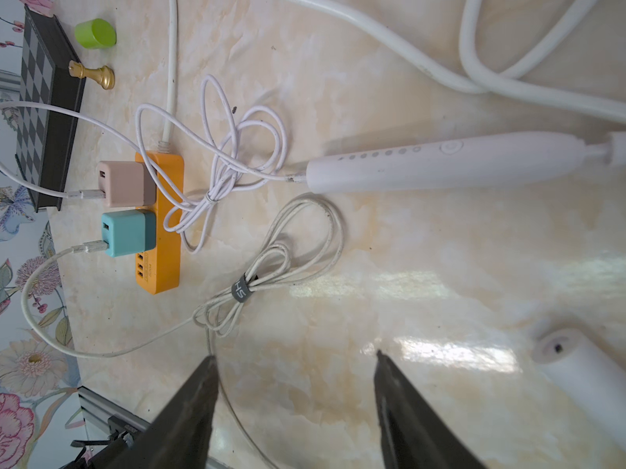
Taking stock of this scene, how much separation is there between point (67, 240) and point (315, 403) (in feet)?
2.072

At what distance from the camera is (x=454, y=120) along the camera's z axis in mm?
155

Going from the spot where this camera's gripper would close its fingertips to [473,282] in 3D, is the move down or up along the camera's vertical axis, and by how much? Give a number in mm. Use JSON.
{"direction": "up", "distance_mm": 21}

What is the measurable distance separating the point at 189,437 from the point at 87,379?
0.757 m

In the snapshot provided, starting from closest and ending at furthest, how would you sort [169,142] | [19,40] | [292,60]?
[292,60], [169,142], [19,40]

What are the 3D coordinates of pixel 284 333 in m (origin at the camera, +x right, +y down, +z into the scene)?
(-0.028, 0.086, 0.247)

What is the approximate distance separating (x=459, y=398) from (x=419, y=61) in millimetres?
196

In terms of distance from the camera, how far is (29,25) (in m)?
0.387

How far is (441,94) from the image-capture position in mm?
155

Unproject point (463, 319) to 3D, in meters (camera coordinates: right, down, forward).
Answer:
(0.091, 0.048, 0.169)

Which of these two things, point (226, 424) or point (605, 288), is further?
point (226, 424)

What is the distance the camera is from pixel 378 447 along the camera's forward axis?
0.214 metres

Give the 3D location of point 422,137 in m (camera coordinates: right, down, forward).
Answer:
(0.066, -0.056, 0.164)

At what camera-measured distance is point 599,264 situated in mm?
136

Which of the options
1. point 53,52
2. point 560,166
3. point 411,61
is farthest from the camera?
point 53,52

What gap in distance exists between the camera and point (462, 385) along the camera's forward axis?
17.5 cm

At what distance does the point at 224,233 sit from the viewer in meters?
0.270

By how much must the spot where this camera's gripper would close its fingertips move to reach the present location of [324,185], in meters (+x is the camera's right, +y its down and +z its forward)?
(0.013, -0.079, 0.082)

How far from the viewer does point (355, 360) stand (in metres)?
0.212

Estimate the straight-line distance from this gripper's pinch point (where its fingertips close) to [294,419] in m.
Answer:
0.200

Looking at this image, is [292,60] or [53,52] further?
[53,52]

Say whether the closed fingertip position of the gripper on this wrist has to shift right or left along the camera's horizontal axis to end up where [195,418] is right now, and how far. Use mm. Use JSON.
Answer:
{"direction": "left", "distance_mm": 29}

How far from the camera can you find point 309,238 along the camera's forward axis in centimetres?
21.6

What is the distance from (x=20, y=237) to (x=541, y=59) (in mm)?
943

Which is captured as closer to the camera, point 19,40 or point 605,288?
point 605,288

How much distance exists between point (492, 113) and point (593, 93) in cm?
3.7

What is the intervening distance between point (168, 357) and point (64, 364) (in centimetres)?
51.6
